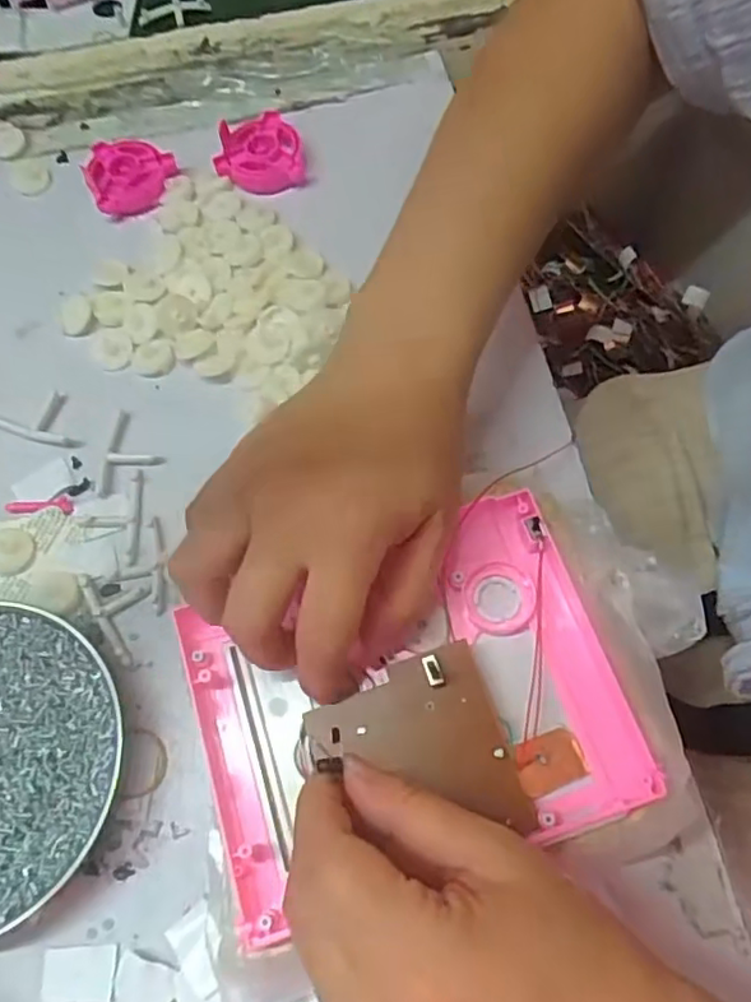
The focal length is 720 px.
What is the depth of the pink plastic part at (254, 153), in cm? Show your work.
Endpoints: (213, 160), (306, 160)
True size ≈ 5.8 cm
Size in pixels = 306 - 213 = 93 px
Distance from the camera = focal length · true size / size in pixels = 720 · 5.8 / 93 = 44.9 cm
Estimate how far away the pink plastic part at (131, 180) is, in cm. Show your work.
Endpoints: (83, 172), (180, 172)
True size ≈ 6.0 cm
Size in pixels = 180 - 83 = 97 px
Distance from the camera = focal length · true size / size in pixels = 720 · 6.0 / 97 = 44.5 cm
